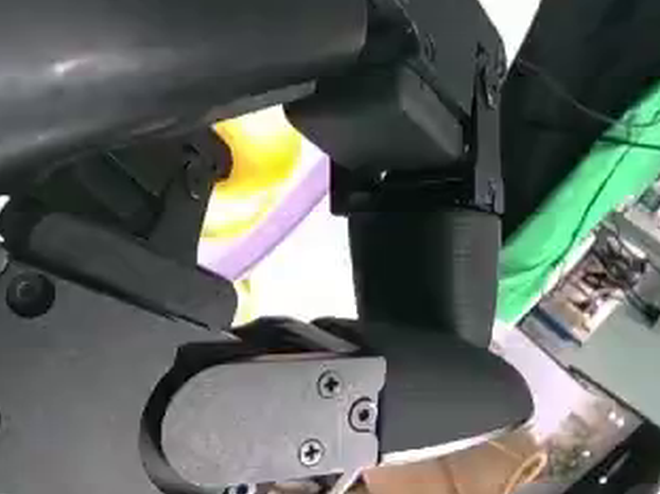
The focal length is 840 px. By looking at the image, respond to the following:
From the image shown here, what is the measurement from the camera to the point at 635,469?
5.469 meters

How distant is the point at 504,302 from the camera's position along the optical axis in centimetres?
107.5

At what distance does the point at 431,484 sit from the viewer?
1451 millimetres

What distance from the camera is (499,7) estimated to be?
554 mm

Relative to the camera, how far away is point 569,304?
6.347 m

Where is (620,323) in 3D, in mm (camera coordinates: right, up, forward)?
(527, -139, 1485)

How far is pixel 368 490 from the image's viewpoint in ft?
5.009

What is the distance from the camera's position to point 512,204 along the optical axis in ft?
3.282

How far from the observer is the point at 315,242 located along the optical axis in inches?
21.62

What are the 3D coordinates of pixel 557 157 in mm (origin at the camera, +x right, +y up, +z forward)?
(258, 101, 942)

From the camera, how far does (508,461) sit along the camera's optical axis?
57.12 inches

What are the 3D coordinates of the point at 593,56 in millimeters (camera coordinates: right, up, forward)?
(275, 200, 867)
